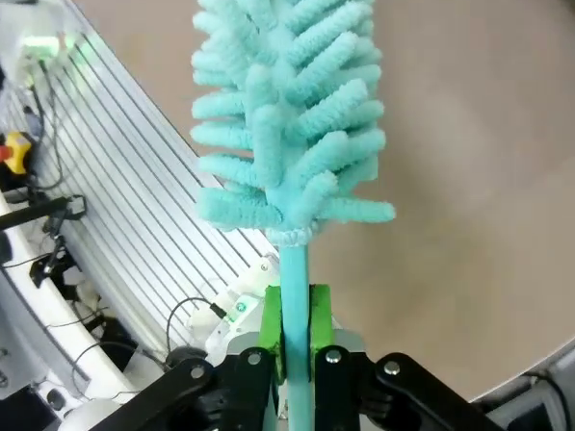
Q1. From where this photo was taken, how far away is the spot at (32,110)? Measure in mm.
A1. 632mm

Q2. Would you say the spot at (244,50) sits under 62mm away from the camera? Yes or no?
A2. No

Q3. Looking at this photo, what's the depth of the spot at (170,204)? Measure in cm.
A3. 57.2cm

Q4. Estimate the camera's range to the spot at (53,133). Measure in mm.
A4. 630mm

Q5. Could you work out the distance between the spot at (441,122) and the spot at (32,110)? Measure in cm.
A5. 83.1cm

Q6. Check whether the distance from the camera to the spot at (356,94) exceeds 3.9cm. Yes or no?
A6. Yes

